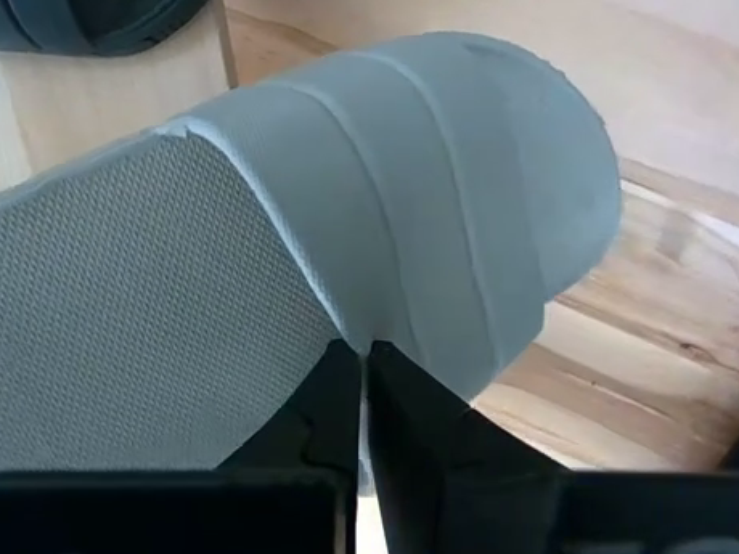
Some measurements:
farther object (the surface at [582, 463] | the surface at [42, 92]): surface at [582, 463]
measured depth of the surface at [717, 243] (centimeters): 34.5
closer to camera (the surface at [561, 15] vs the surface at [330, 381]): surface at [330, 381]
the surface at [138, 16] behind the surface at [394, 413] (depth) (centimeters): 10.1
